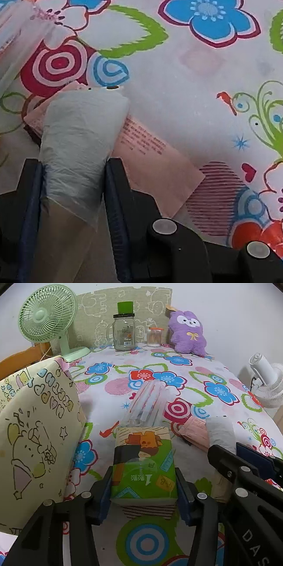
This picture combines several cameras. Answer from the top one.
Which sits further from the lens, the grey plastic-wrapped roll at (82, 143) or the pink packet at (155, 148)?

The pink packet is the more distant one.

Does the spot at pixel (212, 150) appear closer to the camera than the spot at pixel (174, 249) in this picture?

no

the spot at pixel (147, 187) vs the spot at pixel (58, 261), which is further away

The spot at pixel (147, 187) is further.

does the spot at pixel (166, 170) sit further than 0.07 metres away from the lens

yes

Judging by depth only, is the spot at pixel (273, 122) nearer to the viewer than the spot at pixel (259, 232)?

no

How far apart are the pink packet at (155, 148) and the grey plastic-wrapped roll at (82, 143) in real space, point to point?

roughly 0.044 metres

